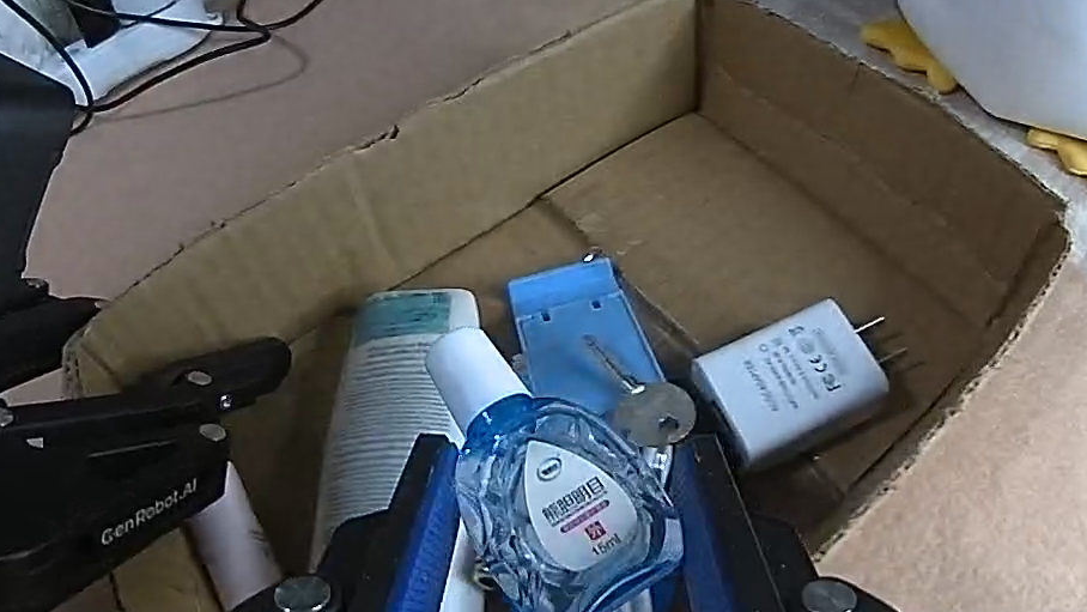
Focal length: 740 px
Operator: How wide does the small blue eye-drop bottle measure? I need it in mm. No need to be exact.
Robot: ~26 mm
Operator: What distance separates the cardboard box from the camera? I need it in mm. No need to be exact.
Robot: ~281 mm
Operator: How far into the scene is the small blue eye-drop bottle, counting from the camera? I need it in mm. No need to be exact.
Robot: ~100 mm
